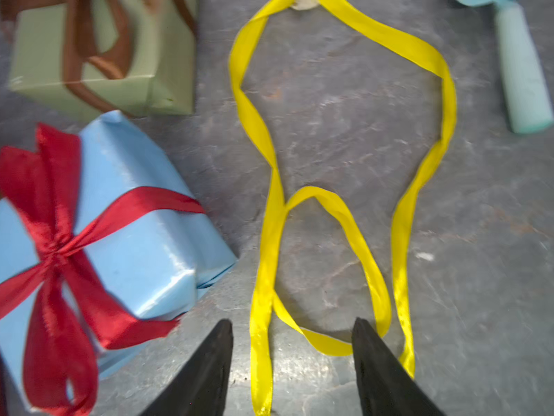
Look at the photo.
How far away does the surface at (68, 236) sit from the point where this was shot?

156 mm

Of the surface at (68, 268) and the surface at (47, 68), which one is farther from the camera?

the surface at (47, 68)

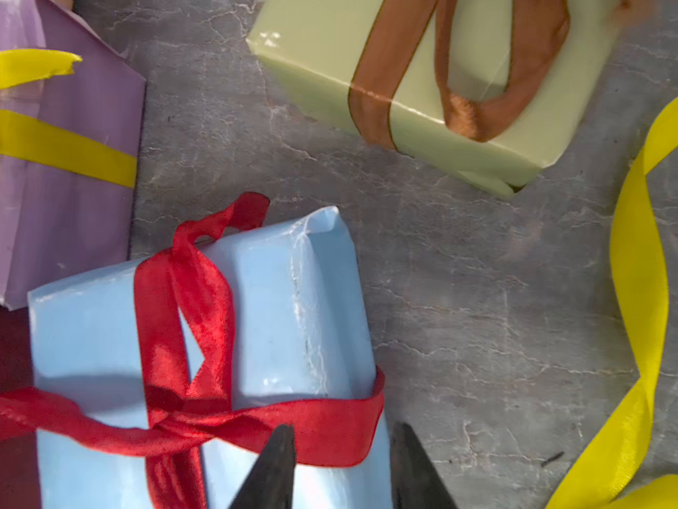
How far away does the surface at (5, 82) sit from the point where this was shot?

158 mm

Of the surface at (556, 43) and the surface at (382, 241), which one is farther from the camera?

the surface at (382, 241)

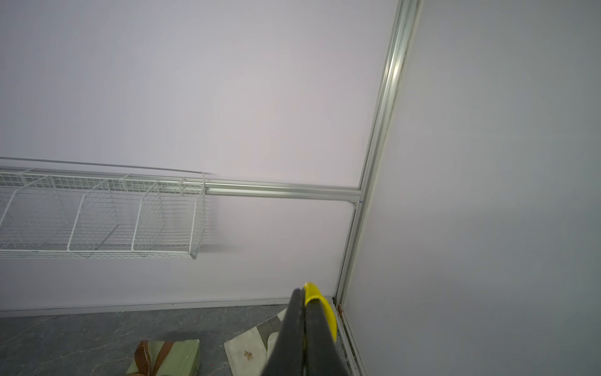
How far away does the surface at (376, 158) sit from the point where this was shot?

608 mm

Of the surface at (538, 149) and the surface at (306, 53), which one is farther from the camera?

the surface at (306, 53)

